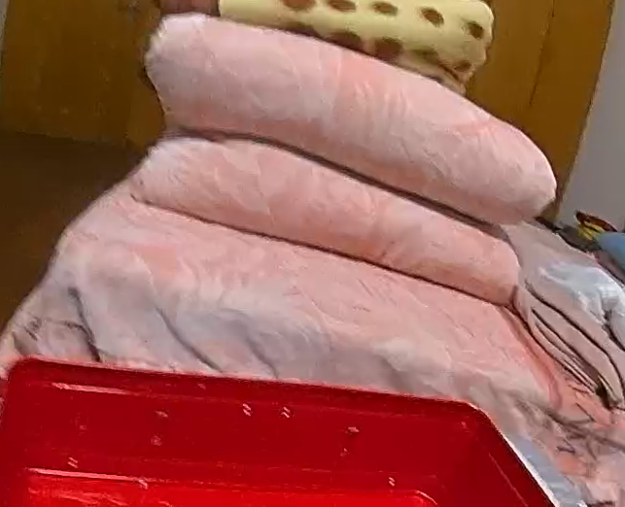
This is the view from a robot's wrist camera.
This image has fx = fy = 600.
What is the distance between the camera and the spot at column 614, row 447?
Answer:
31.0 inches
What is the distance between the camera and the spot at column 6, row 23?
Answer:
131.8 inches
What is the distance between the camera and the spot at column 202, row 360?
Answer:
27.3 inches
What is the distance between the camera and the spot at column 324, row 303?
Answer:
29.9 inches
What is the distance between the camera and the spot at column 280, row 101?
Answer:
32.9 inches
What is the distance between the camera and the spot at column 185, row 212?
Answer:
34.5 inches
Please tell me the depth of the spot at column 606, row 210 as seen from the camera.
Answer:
116.4 inches
